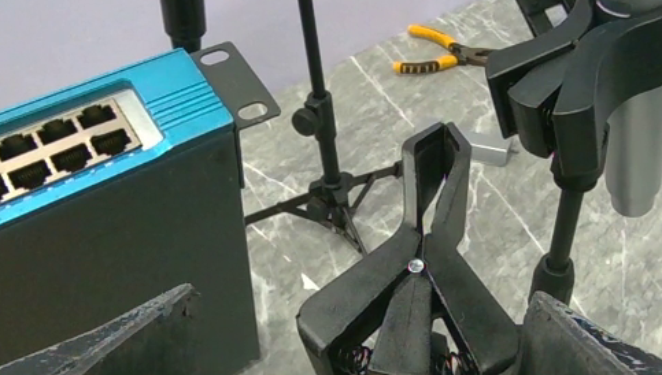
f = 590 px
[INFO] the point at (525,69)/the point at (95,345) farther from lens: The point at (525,69)
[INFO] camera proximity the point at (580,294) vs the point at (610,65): The point at (610,65)
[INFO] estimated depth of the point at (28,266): 9 inches
